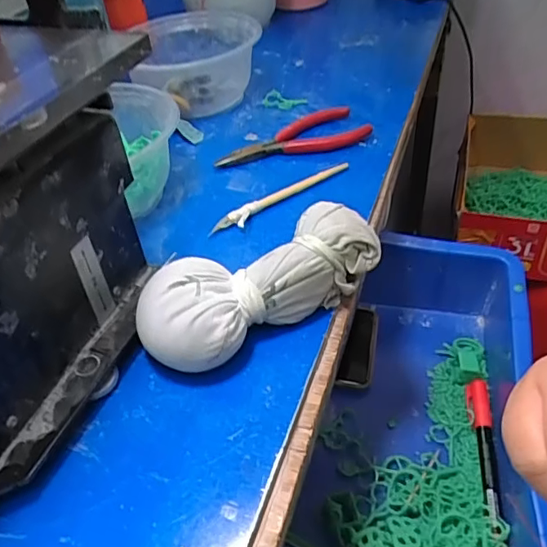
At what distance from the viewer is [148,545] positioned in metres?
0.216

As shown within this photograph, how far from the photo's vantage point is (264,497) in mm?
227

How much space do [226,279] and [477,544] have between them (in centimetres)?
23.3

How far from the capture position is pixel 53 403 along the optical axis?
0.252m

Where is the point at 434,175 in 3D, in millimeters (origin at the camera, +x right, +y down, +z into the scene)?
(333, -201, 1105)

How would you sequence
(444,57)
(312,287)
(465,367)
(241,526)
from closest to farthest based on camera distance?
(241,526), (312,287), (465,367), (444,57)

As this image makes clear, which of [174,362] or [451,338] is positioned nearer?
[174,362]

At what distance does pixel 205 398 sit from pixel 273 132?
26.3 cm

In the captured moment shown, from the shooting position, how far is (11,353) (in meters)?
0.230

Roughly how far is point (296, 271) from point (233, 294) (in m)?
0.034

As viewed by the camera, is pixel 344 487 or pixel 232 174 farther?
pixel 232 174

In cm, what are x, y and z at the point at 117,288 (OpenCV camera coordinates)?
(-8.5, 0.8, 29.2)

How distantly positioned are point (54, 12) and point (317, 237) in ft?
0.516

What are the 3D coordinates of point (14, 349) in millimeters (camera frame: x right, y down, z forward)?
(-112, 33, 231)

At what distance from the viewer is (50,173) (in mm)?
225

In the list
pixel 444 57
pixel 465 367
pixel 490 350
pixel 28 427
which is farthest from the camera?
pixel 444 57

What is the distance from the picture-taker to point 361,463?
380mm

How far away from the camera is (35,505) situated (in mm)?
233

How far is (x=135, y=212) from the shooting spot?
0.373 m

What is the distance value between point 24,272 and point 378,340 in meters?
0.307

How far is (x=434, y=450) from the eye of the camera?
1.278 feet

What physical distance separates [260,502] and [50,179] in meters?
0.163

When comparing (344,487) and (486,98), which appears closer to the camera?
(344,487)
